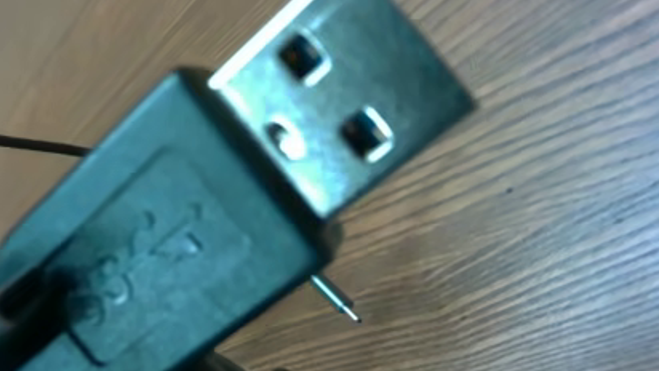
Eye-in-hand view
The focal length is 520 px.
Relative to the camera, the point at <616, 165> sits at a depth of 8.6 in.
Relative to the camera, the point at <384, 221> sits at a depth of 11.0 in.
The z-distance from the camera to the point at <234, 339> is 13.2 in.
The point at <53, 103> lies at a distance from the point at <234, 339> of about 17.2 in.
